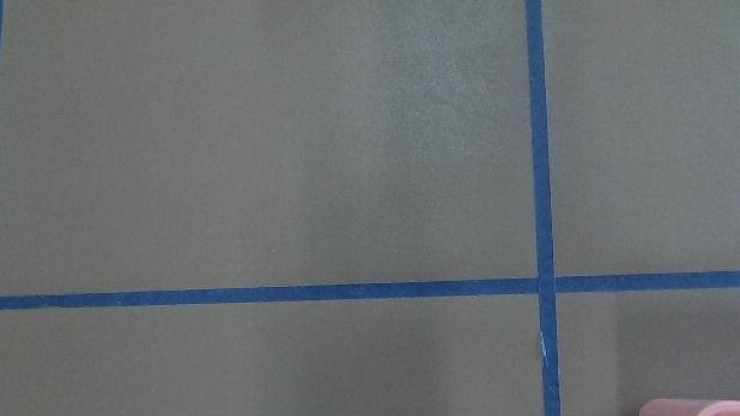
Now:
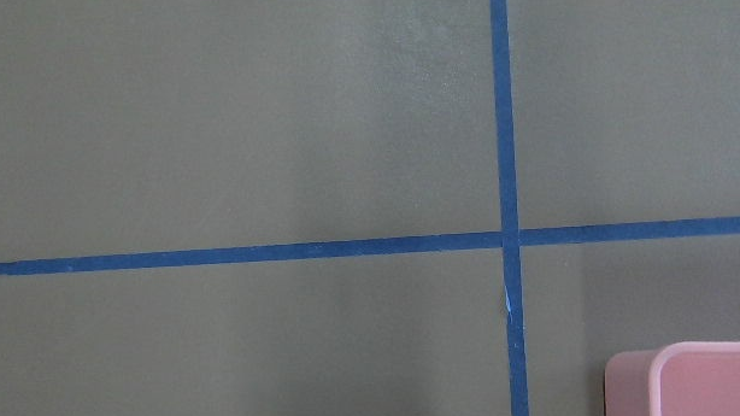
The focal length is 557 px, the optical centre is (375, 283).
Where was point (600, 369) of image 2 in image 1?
[634, 414]
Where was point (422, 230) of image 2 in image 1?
[460, 275]
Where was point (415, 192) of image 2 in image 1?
[454, 238]
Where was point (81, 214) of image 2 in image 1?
[130, 250]
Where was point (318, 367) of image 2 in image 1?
[358, 405]
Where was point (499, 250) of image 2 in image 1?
[535, 296]
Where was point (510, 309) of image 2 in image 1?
[545, 354]
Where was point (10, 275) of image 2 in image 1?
[60, 308]
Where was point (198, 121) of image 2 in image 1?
[245, 164]
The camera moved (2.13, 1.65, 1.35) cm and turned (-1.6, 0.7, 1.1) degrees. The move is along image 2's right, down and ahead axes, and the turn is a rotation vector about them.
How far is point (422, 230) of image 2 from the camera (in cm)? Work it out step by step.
Match in image 1: (460, 275)
Lens distortion: small
Corrected for the turn = (460, 275) rotated by (1.6, -0.7, -1.1) degrees = (453, 258)
Shift in x = 453 - 422 = 31 px
Pixels from centre = 453 - 375 = 78 px
Depth = (focal length · move right - pixels from centre · move ahead) / shift = (557 · 2.13 - 78 · 1.35) / 31 = (1186.41 - 105.3) / 31 = 1081.11 / 31 = 34.9 cm
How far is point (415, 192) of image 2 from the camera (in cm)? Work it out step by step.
Match in image 1: (454, 238)
Lens distortion: small
Corrected for the turn = (454, 238) rotated by (1.6, -0.7, -1.1) degrees = (446, 221)
Shift in x = 446 - 415 = 31 px
Pixels from centre = 446 - 375 = 71 px
Depth = (focal length · move right - pixels from centre · move ahead) / shift = (557 · 2.13 - 71 · 1.35) / 31 = (1186.41 - 95.85) / 31 = 1090.56 / 31 = 35.2 cm
